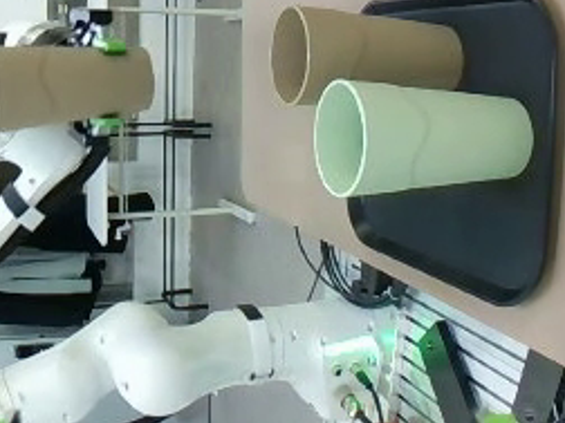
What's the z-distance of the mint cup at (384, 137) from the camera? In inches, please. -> Estimated at 21.6 in.
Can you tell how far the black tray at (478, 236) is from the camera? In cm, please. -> Around 68.0 cm.
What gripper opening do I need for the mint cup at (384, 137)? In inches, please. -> I'd say 2.8 in.
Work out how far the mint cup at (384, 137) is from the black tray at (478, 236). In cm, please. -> About 19.2 cm apart.
